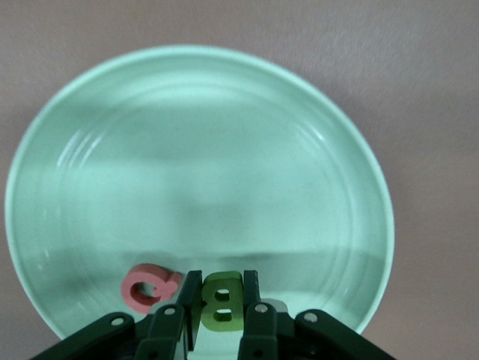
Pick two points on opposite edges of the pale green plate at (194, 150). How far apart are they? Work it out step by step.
Real size ≈ 18.4 cm
Opposite edges: (6, 193), (387, 188)
Apparent size = √((387 - 6)² + (193 - 188)²) = 381 px
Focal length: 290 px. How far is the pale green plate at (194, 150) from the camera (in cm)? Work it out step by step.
Distance from the camera = focal length · real size / apparent size = 290 · 18.4 / 381 = 14.0 cm
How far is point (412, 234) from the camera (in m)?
0.165
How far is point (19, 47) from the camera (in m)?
0.150
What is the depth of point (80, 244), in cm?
17.2
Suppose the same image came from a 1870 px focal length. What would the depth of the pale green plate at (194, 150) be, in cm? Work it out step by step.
Distance from the camera = focal length · real size / apparent size = 1870 · 18.4 / 381 = 90.3 cm
